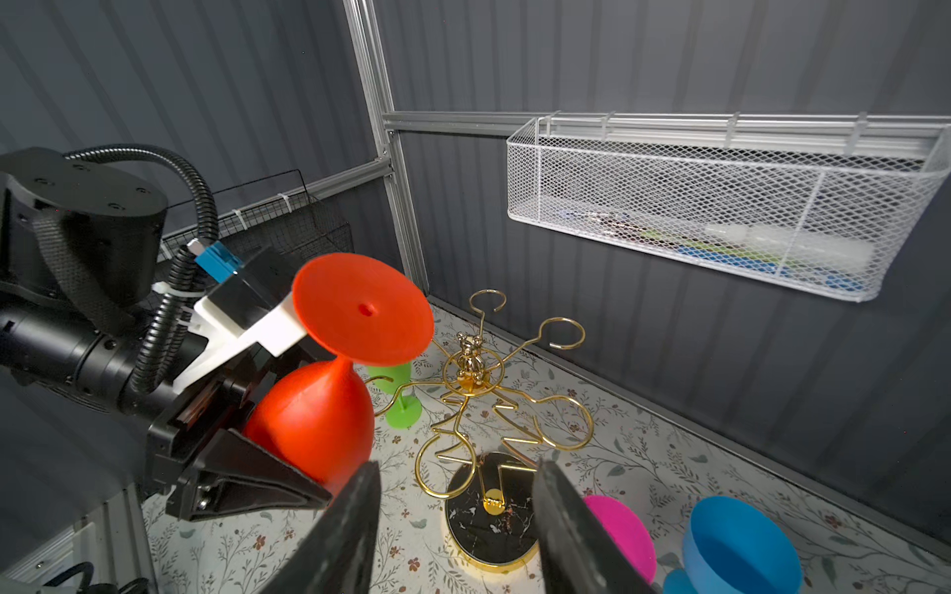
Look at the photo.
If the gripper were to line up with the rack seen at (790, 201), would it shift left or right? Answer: right
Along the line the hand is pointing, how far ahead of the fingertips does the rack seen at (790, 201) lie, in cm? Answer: 23.9
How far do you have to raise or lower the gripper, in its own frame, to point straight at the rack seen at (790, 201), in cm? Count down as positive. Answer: -1.9
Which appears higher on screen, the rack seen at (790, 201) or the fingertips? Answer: the rack seen at (790, 201)
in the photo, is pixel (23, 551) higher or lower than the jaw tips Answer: lower
